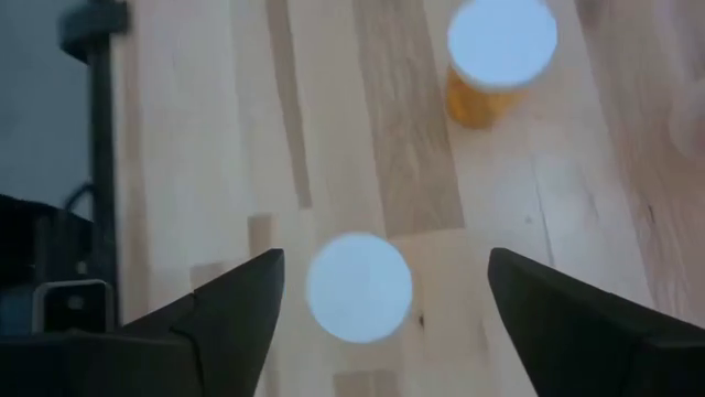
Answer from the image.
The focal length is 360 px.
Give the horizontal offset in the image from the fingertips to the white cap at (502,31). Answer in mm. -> Right 54 mm.
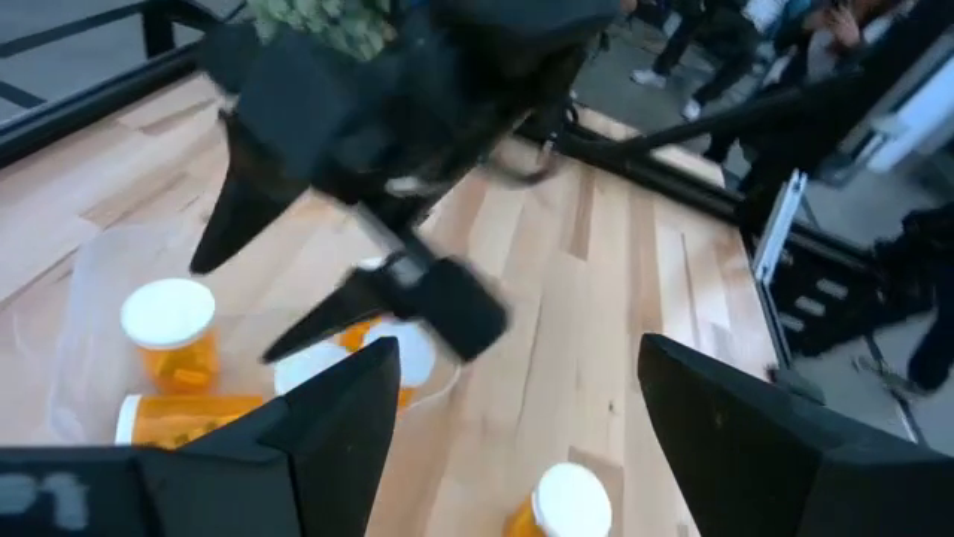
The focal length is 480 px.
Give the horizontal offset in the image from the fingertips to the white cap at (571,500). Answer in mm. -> Right 40 mm.
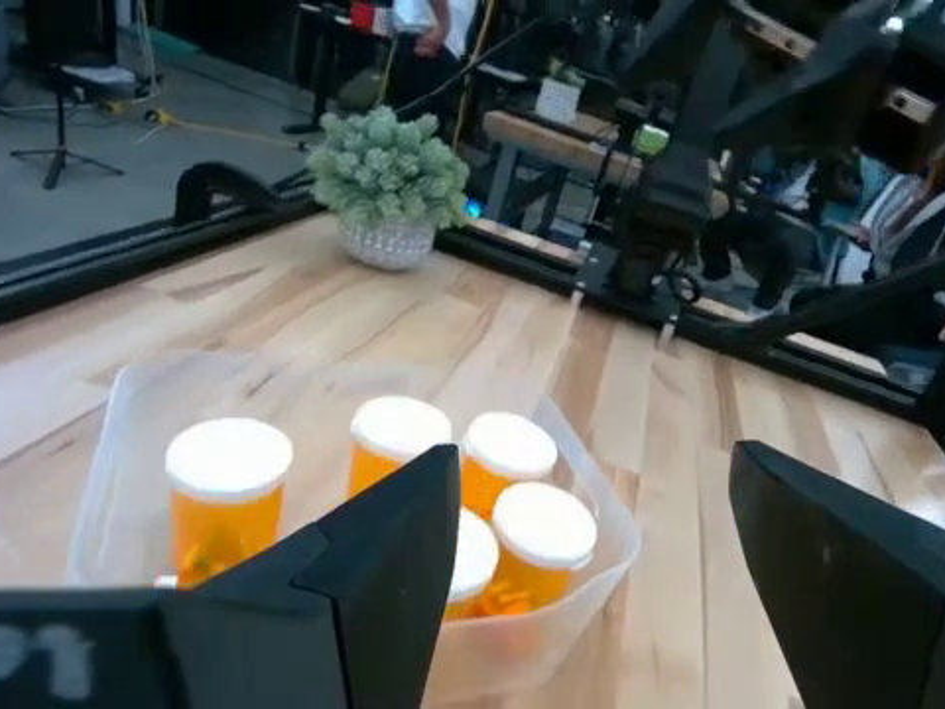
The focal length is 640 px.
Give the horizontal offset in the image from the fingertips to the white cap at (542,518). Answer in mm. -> Left 11 mm.
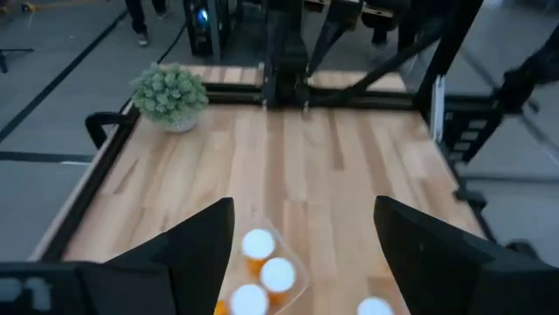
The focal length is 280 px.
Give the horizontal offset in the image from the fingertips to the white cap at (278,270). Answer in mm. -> Left 16 mm.
